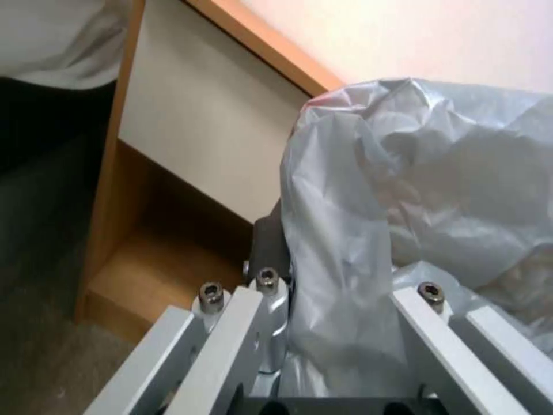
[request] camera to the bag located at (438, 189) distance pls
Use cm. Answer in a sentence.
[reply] The bag located at (438, 189) sits about 10.3 cm away.
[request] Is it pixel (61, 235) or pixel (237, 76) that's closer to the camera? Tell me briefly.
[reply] Pixel (237, 76), it seems.
